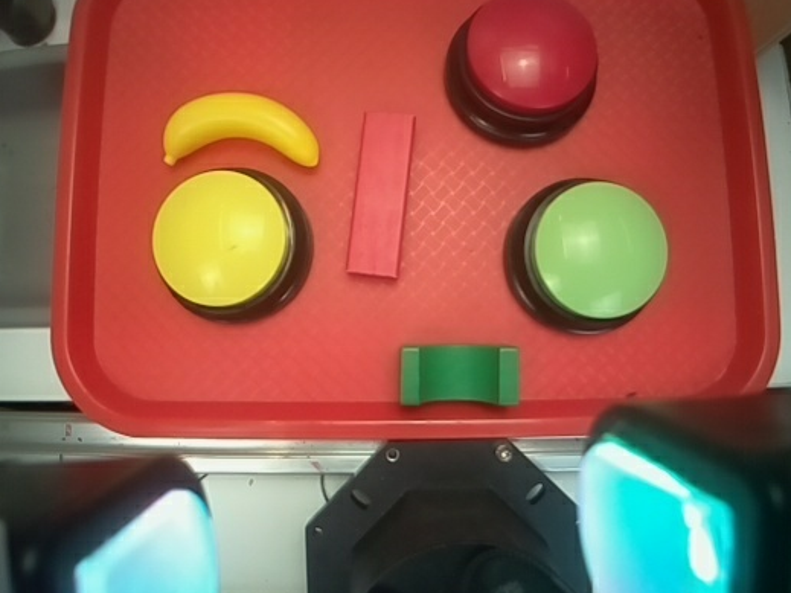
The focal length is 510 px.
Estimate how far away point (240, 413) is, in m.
0.274
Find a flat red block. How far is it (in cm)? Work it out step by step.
Position in the image: (381, 195)
Opposite edges: (371, 274), (389, 114)
Size in the image = sqrt((389 - 371)**2 + (274 - 114)**2) = 161 px
True size ~ 9.2 cm
Distance from the camera = focal length * true size / size in the image = 510 * 9.2 / 161 = 29.1 cm
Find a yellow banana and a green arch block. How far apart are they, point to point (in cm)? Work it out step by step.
Yellow banana: pixel (240, 125), depth ~ 27.4 cm
Green arch block: pixel (461, 377), depth ~ 26.5 cm
Difference in the image plane ~ 18.2 cm
Depth difference = 27.4 - 26.5 = 0.9 cm
Distance = sqrt(difference in the image plane**2 + depth difference**2) = sqrt(18.2**2 + 0.9**2) = 18.2 cm
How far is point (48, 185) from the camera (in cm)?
28.8
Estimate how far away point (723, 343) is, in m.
0.294
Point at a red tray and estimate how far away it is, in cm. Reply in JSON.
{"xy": [122, 374], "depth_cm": 27.9}
